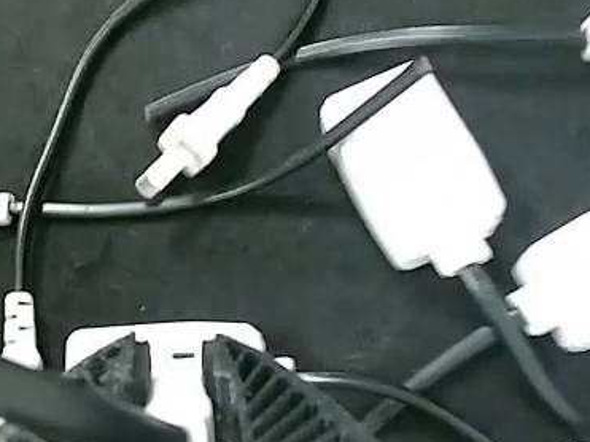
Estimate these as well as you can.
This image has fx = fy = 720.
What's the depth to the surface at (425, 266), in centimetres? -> 19.8 centimetres
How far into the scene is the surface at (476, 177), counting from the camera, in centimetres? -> 18.7 centimetres
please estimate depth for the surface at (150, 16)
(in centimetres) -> 22.9 centimetres
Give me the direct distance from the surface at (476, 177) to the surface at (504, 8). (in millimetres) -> 65 millimetres
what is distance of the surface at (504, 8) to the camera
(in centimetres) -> 22.4 centimetres
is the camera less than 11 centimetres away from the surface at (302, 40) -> no
